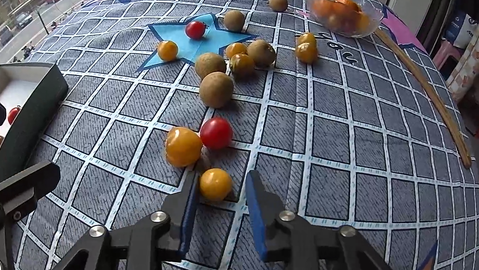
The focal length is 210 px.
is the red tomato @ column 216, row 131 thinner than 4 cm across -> yes
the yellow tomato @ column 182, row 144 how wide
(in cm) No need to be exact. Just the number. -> 2
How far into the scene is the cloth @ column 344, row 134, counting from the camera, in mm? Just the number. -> 145
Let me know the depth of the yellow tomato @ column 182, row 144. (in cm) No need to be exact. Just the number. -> 12
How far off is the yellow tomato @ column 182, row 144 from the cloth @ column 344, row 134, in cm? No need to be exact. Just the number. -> 12
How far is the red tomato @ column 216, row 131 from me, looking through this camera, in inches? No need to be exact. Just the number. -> 5
